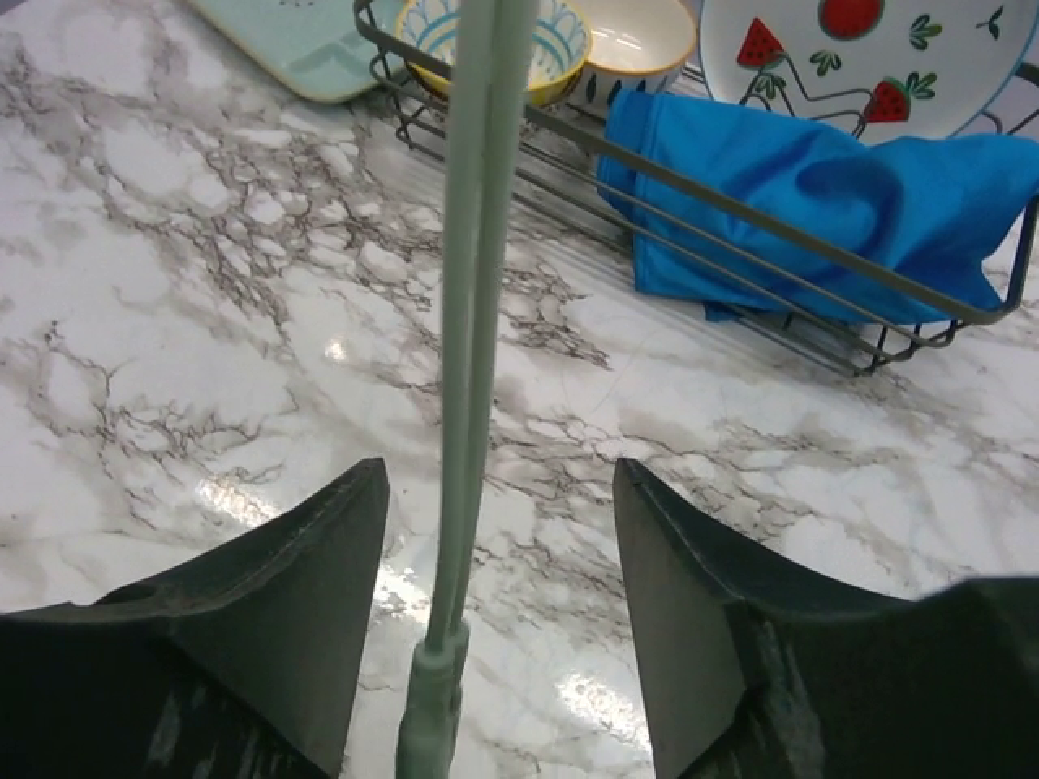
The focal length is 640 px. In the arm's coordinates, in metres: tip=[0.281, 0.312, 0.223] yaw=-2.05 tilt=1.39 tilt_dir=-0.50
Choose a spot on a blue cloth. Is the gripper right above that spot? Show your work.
Blue cloth: at (918, 206)
Going straight down, the gripper lands at: (467, 631)
Offset right in the picture: about 0.226 m
Offset up in the picture: about 0.193 m
Picture right, in the arm's axes = (cos(yaw), sin(yaw)) = (cos(-2.05), sin(-2.05)) = (-0.461, -0.887)
Picture up, in the arm's axes = (-sin(yaw), cos(yaw)) = (0.887, -0.461)
Move = offset right * picture right + offset up * picture up = 0.226 * (-0.461, -0.887) + 0.193 * (0.887, -0.461) = (0.067, -0.289) m
Goal = tip + move = (0.281, 0.312) + (0.067, -0.289) = (0.348, 0.023) m
Length of the move = sqrt(0.067^2 + (-0.289)^2) = 0.297 m
Lined up (within 0.02 m)? 0.297 >= 0.02, so no
